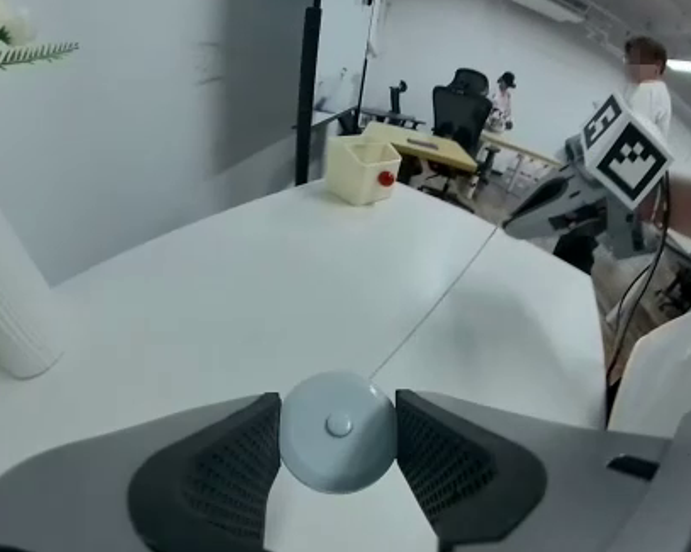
distance from the white bench @ x=218, y=289 to the round pale tape measure @ x=335, y=435 is roughly 0.24 metres
Looking through the camera, the white bench @ x=218, y=289 is about 0.27 metres away.
The distance from the camera to the round pale tape measure @ x=335, y=435 is 0.09 metres.
In this image, the depth of point x=426, y=70 is roughly 3.02 metres.
Of point x=459, y=43 and point x=321, y=432, the one with the larger depth is point x=459, y=43.
Relative to the camera, point x=408, y=67 sits at a depth of 3.06 metres.
